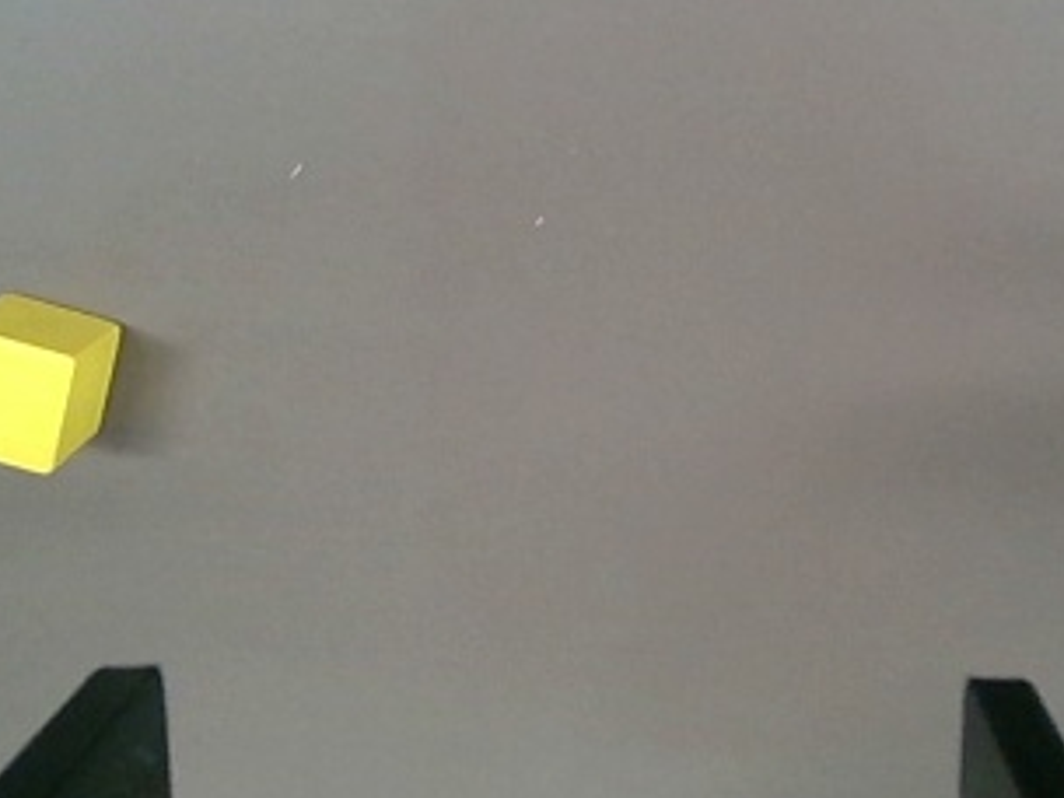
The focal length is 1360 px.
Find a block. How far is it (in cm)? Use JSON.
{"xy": [22, 372], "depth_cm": 50.6}
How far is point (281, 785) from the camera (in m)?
0.595
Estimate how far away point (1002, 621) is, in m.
0.583
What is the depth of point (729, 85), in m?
0.535
